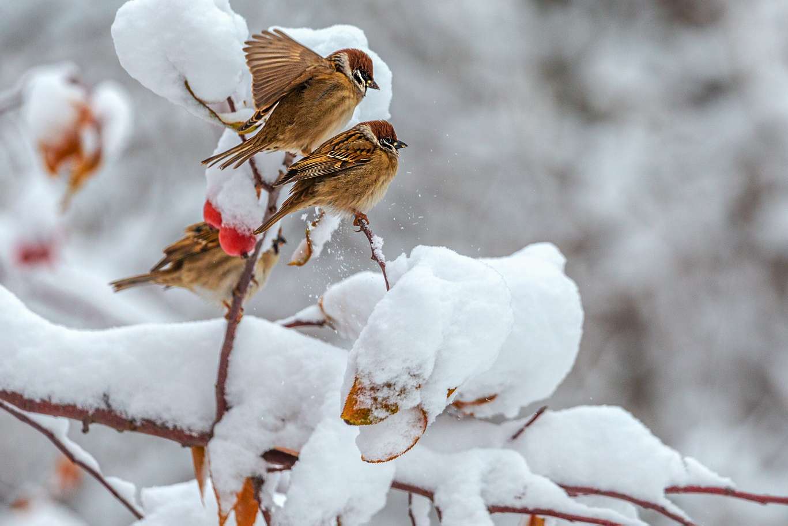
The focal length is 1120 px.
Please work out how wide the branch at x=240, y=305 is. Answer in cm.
0.8 centimetres.

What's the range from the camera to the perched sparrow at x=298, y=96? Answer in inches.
29.4 inches.

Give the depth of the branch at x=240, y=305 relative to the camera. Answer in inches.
30.0 inches.

